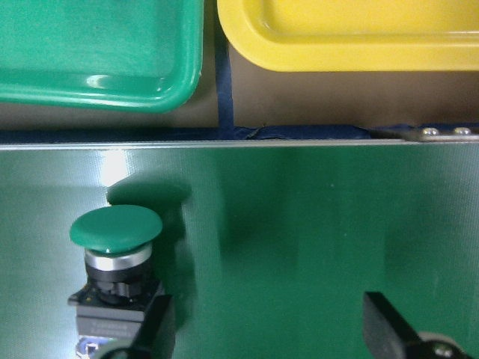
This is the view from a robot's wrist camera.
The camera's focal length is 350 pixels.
With respect to the fingers, the yellow tray located at (283,35) is located on the right.
Measured at the fingertips, my distance to the green button located at (118,228) is 7.6 cm.
Along the camera's viewing axis, the yellow tray located at (283,35) is 20.7 cm out.
